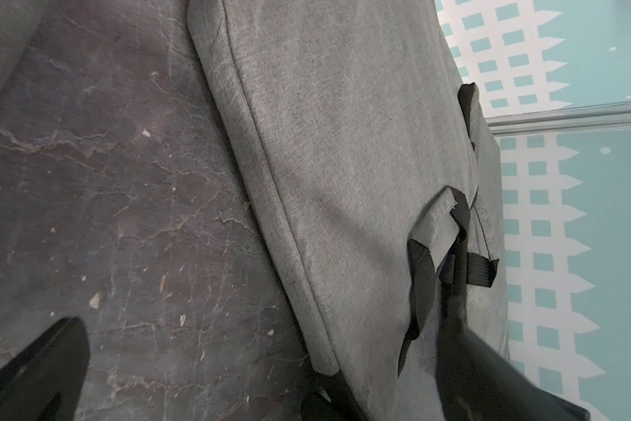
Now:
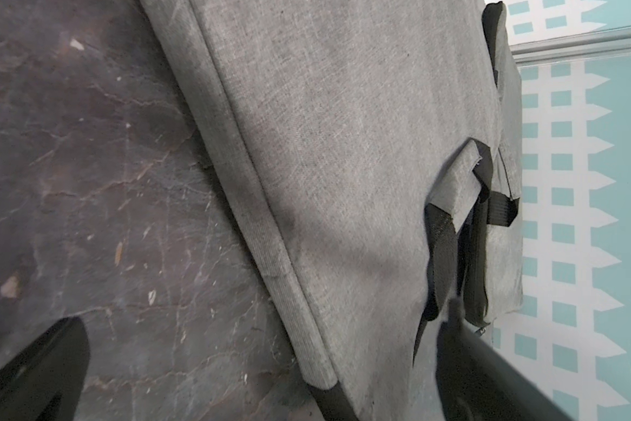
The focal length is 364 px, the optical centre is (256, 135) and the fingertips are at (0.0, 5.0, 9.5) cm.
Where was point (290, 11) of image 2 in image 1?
[304, 93]
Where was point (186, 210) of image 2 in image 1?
[209, 254]
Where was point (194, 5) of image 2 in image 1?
[246, 93]
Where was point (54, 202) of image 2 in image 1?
[125, 242]
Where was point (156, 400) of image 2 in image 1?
[180, 404]
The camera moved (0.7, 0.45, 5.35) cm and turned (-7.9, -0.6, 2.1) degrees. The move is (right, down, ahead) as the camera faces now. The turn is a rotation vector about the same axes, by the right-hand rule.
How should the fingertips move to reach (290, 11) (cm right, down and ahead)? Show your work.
Same point in image 1: (304, 93)
Lens distortion: small, but non-square pixels can throw off triangulation
Estimated depth ≈ 14.3 cm
Right of the camera ≈ 1.4 cm
Down from the camera ≈ -4.6 cm
From the fingertips = (right, down, depth) − fingertips = (1.4, -4.6, 14.3) − (0.0, 5.0, 9.5) = (1.4, -9.6, 4.8) cm
Between the fingers? no
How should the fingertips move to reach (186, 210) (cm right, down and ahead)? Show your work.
Same point in image 1: (209, 254)
Lens distortion: small
Corrected for the turn = (209, 254) rotated by (7.9, 0.6, -2.1) degrees = (218, 202)
Parallax in x = 218 − 186 = 32 px
Pixels from centre = 218 − 256 = -38 px
Depth = (focal length × move right − pixels from centre × move ahead) ÷ parallax = (364 × 0.7 − (-38) × 5.35) ÷ 32 = (254.8 − (-203.3)) ÷ 32 = 458.1 ÷ 32 = 14.3 cm
Right of the camera ≈ -2.7 cm
Down from the camera ≈ 2.8 cm
From the fingertips = (right, down, depth) − fingertips = (-2.7, 2.8, 14.3) − (0.0, 5.0, 9.5) = (-2.7, -2.2, 4.8) cm
Between the fingers? no
